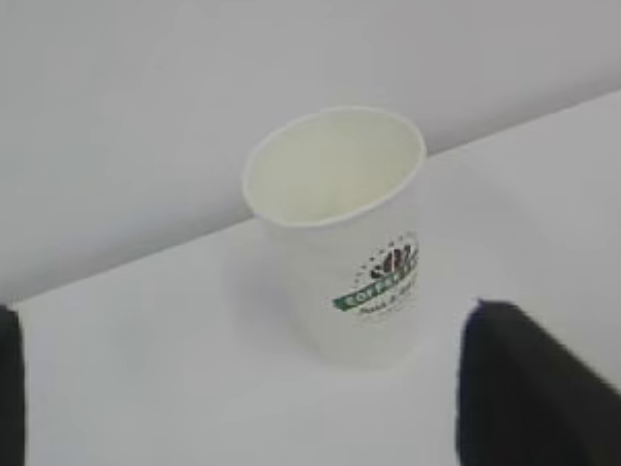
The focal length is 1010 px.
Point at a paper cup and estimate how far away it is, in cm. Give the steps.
Pixel: (329, 182)
Edge pixels: (326, 358), (336, 109)
Size in pixels = √((336 - 326)² + (358 - 109)²) = 249 px
Real size ≈ 12.8 cm
Depth = focal length · real size / size in pixels = 1010 · 12.8 / 249 = 51.9 cm
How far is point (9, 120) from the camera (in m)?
0.572
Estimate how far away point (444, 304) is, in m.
0.545
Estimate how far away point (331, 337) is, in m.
0.506
